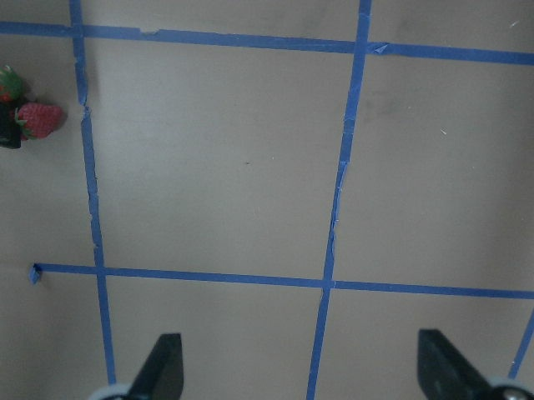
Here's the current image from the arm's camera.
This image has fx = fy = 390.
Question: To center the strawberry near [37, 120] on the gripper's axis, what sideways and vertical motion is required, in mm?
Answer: It's 215 mm left and 109 mm up.

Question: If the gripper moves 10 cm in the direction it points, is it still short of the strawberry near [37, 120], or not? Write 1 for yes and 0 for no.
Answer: 1

